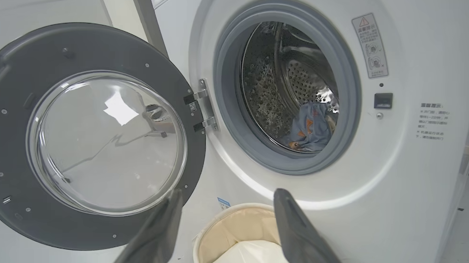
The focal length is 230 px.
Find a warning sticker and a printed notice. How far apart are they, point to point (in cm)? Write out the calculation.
Warning sticker: pixel (363, 22), depth ≈ 28.4 cm
Printed notice: pixel (432, 120), depth ≈ 26.8 cm
Offset across the image ≈ 14.5 cm
Depth offset = 28.4 - 26.8 = 1.6 cm
Straight-line distance = √(offset across the image² + depth offset²) = √(14.5² + 1.6²) = 14.6 cm
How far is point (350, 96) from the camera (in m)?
0.340
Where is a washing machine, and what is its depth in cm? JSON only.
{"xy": [262, 124], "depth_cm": 61.9}
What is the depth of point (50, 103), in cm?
39.9
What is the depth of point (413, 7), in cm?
23.4
